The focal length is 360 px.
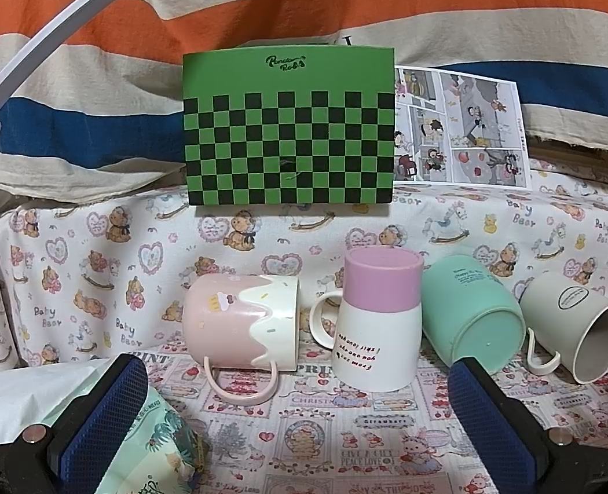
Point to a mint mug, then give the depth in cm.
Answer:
[473,320], 24.9 cm

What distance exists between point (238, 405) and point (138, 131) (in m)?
0.280

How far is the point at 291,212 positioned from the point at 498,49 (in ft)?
1.254

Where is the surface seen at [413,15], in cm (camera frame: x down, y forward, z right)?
(-29.6, 37.0, 14.2)

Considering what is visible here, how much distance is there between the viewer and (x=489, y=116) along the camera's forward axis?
15.87 inches

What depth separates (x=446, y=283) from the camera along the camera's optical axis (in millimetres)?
294

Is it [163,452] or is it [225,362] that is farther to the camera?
[225,362]

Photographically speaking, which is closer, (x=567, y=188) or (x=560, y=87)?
(x=560, y=87)

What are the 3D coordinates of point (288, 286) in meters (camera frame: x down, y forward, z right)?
(0.032, 0.282, -0.012)

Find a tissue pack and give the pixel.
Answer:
[135, 471]

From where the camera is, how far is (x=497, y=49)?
15.23 inches

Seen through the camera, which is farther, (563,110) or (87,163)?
(563,110)

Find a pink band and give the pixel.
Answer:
(383, 281)

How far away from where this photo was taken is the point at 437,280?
307mm

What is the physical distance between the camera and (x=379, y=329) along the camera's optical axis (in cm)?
26.1

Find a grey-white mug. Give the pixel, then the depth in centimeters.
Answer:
(581, 326), 23.3 centimeters

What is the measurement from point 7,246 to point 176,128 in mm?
254

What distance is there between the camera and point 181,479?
0.163 m

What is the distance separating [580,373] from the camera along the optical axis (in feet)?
0.842

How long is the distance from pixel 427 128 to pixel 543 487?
0.412m

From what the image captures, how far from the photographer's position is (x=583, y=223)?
1.009 feet
